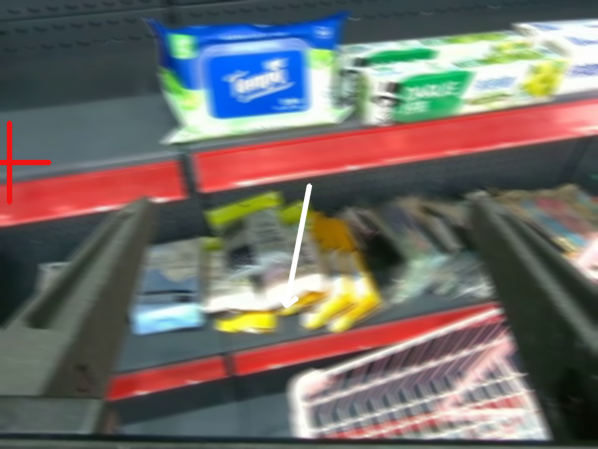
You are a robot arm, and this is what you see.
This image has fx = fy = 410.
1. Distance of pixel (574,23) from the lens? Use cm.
52.2
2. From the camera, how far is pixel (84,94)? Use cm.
50.6
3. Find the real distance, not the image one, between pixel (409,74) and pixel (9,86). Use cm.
50.1
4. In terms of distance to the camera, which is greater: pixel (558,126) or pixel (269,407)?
pixel (269,407)
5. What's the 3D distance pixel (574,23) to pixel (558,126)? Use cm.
14.4
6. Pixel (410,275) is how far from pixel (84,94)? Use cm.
61.1
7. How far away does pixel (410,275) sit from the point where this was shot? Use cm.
78.3
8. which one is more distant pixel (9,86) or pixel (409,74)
pixel (9,86)
